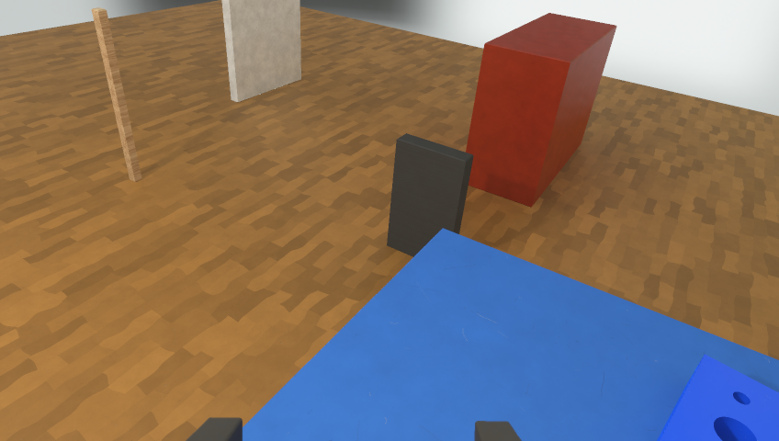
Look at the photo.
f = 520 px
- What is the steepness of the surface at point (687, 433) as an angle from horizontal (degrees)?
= 0
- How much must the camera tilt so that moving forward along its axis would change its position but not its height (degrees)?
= 33
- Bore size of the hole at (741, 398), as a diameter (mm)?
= 15
